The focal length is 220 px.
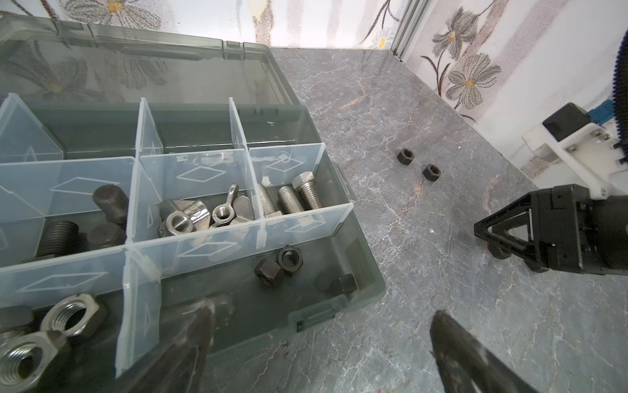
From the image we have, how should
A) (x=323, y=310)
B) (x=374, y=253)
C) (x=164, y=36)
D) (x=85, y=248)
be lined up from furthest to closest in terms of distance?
(x=164, y=36) → (x=374, y=253) → (x=85, y=248) → (x=323, y=310)

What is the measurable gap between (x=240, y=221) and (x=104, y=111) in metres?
0.140

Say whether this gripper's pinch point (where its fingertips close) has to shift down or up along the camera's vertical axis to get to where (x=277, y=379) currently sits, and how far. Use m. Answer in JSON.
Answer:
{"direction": "down", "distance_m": 0.068}

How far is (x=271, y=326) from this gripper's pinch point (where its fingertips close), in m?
0.090

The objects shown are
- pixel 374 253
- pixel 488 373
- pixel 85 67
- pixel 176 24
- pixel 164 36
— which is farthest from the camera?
pixel 176 24

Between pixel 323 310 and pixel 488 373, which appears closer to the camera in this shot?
pixel 488 373

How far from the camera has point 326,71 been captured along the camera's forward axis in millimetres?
407

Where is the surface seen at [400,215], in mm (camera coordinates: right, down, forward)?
(95, 24, 262)

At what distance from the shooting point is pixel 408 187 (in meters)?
0.293

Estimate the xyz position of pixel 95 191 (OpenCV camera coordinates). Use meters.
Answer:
(-0.149, -0.001, 0.145)

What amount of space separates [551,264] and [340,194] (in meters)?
0.189

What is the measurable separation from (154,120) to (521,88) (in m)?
0.613

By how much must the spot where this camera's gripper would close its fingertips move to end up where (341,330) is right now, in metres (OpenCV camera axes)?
(0.017, 0.052, 0.084)

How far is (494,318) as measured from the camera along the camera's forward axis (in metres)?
0.220

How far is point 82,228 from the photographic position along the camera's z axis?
166 mm

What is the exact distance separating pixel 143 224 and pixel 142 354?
6.8 centimetres

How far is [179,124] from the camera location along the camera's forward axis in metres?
0.210

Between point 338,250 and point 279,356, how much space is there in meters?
0.091

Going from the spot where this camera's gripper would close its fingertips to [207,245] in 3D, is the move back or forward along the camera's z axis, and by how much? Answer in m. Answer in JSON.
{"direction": "forward", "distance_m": 0.051}

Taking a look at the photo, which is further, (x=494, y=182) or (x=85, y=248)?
(x=494, y=182)

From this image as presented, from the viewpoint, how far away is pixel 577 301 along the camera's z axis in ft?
0.858

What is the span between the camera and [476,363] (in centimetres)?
6.5

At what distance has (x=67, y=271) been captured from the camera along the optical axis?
0.115 metres

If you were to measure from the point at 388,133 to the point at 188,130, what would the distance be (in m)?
0.274

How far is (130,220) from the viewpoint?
12.5 cm

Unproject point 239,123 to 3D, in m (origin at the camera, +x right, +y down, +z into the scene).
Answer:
(-0.071, -0.057, 0.189)

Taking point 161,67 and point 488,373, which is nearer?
point 488,373
